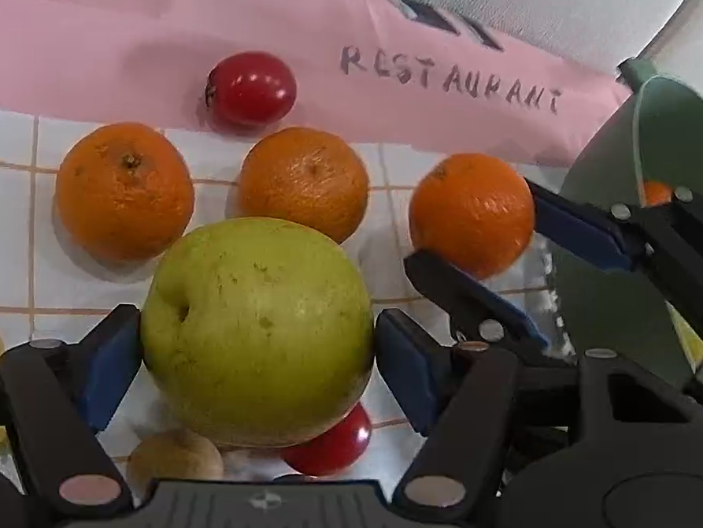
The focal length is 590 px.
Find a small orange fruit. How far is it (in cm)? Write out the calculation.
Location: (123, 184)
Opposite edges: (76, 241), (172, 145)
Apparent size = sqrt((172 - 76)**2 + (241 - 145)**2) = 136 px
Real size ~ 4.3 cm
Depth = focal length * real size / apparent size = 590 * 4.3 / 136 = 18.7 cm
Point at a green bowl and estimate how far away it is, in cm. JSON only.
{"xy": [665, 135], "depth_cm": 30.1}
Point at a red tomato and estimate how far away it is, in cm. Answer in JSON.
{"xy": [342, 444], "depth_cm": 17.8}
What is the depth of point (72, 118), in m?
0.207
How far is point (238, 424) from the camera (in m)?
0.123
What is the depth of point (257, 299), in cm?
12.3
